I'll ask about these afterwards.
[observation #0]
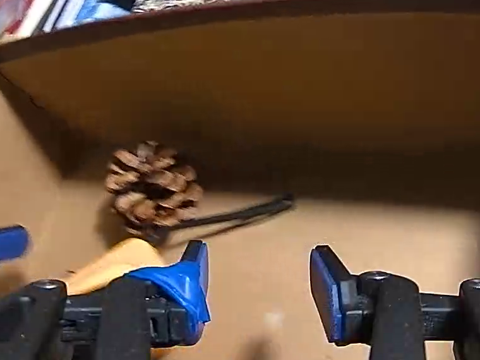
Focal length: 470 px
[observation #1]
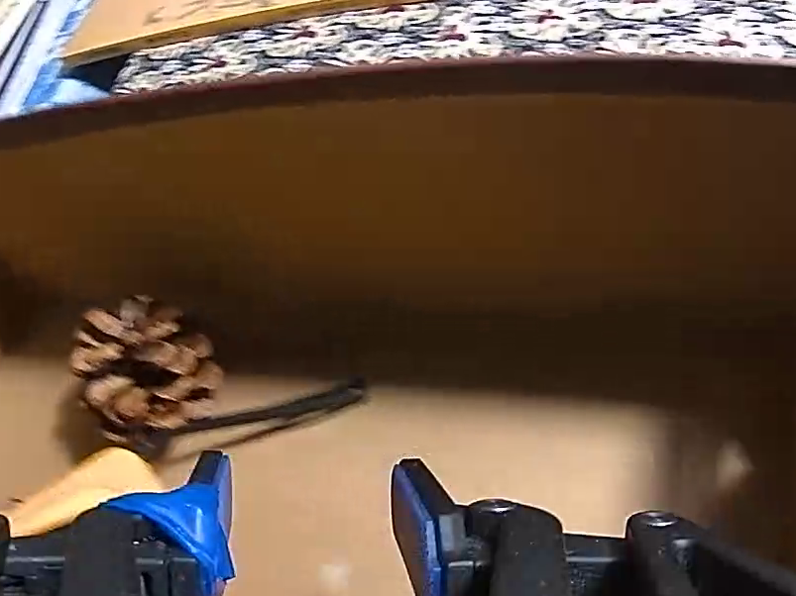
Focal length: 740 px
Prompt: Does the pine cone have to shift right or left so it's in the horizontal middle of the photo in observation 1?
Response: right

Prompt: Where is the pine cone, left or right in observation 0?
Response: left

